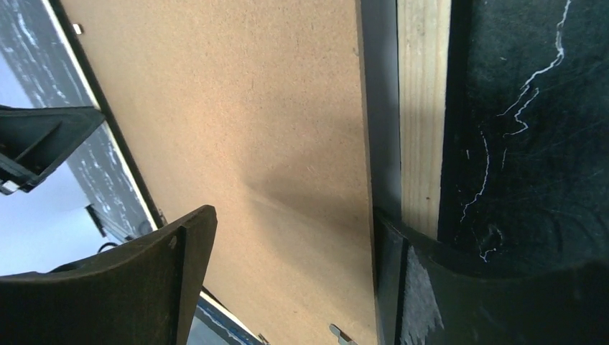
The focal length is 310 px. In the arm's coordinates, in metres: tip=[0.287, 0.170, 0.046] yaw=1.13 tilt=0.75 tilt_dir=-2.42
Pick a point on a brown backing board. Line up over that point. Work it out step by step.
Brown backing board: at (229, 75)
Going straight down, the gripper lands at: (302, 202)
Offset right in the image: about -0.047 m
Offset up in the image: about 0.053 m
Image right, in the arm's axes = (cos(yaw), sin(yaw)) = (cos(1.13), sin(1.13)) = (0.427, 0.904)
Image up, in the arm's axes = (-sin(yaw), cos(yaw)) = (-0.904, 0.427)
Move = offset right * image right + offset up * image up = -0.047 * (0.427, 0.904) + 0.053 * (-0.904, 0.427) = (-0.068, -0.020) m
Target = tip + move = (0.287, 0.170) + (-0.068, -0.020) = (0.219, 0.150) m
Length of the move = sqrt((-0.068)^2 + (-0.020)^2) = 0.071 m
Already lined up (within 0.02 m)? 0.071 >= 0.02, so no
